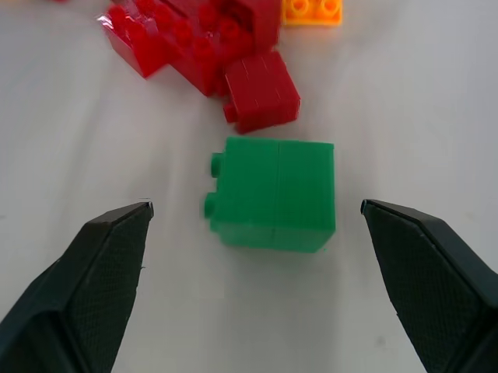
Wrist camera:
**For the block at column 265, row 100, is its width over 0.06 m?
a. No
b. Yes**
a. No

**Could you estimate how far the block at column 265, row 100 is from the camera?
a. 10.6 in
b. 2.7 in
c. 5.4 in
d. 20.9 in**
c. 5.4 in

